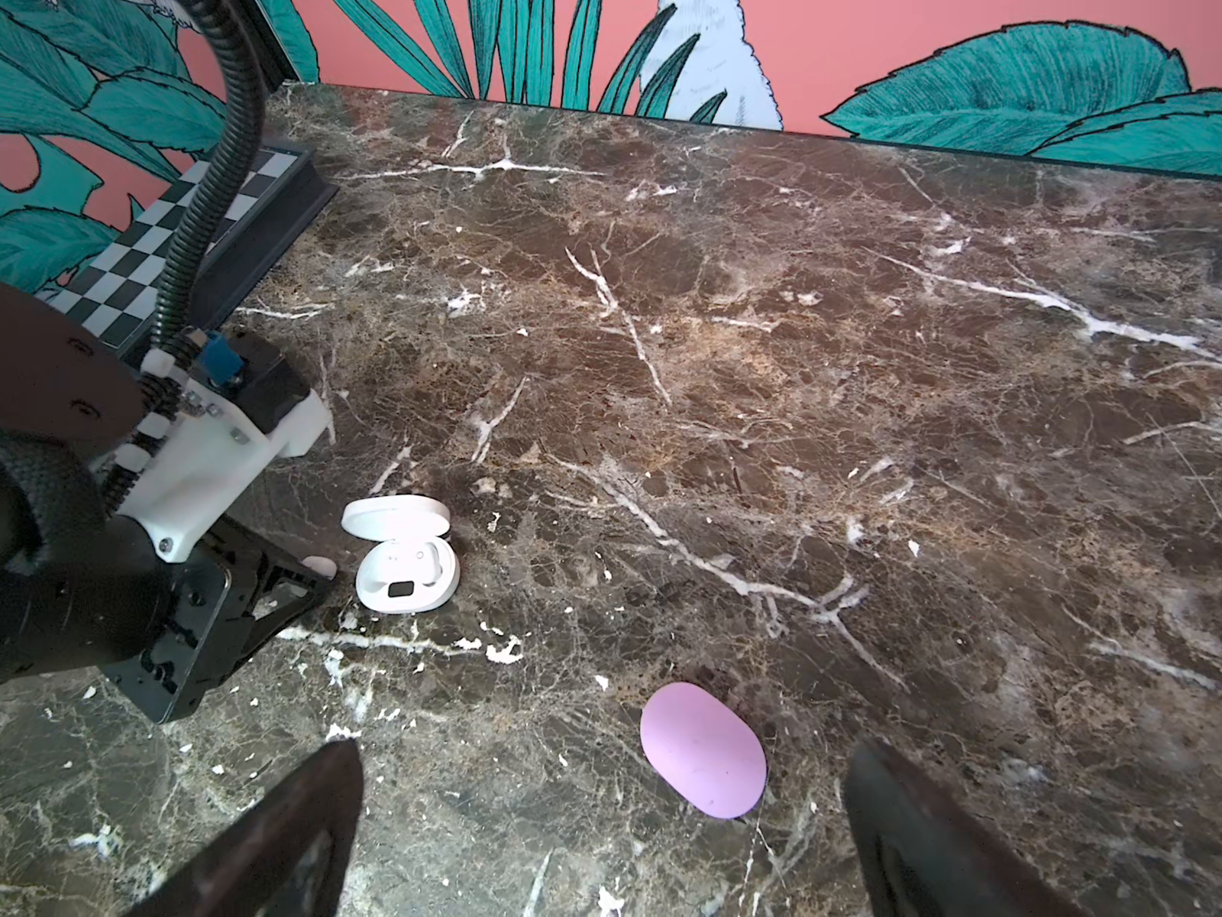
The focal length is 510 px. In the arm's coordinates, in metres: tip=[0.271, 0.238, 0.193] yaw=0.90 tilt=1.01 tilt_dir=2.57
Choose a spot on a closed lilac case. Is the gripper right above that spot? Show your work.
Closed lilac case: pixel (702, 750)
Where the gripper would land: (652, 786)
Error right in the image ≈ 0.024 m
Error up in the image ≈ 0.013 m
Image right, in the arm's axes = (cos(yaw), sin(yaw)) = (cos(0.90), sin(0.90)) = (0.622, 0.783)
Image up, in the arm's axes = (-sin(yaw), cos(yaw)) = (-0.783, 0.622)
Move = error right × image right + error up × image up = 0.024 × (0.622, 0.783) + 0.013 × (-0.783, 0.622) = (0.005, 0.027) m
New position = tip + move = (0.271, 0.238) + (0.005, 0.027) = (0.276, 0.265) m
Distance to move = √(0.005² + 0.027²) = 0.027 m
Lined up (within 0.02 m)? 0.027 ≥ 0.02, so no
